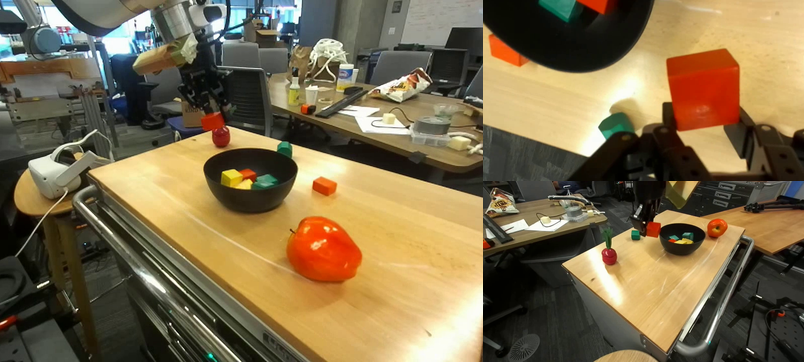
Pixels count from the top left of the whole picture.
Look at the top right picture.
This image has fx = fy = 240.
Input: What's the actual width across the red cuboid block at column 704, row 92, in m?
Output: It measures about 0.037 meters.
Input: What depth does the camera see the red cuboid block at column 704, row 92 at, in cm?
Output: It's 12.8 centimeters away.
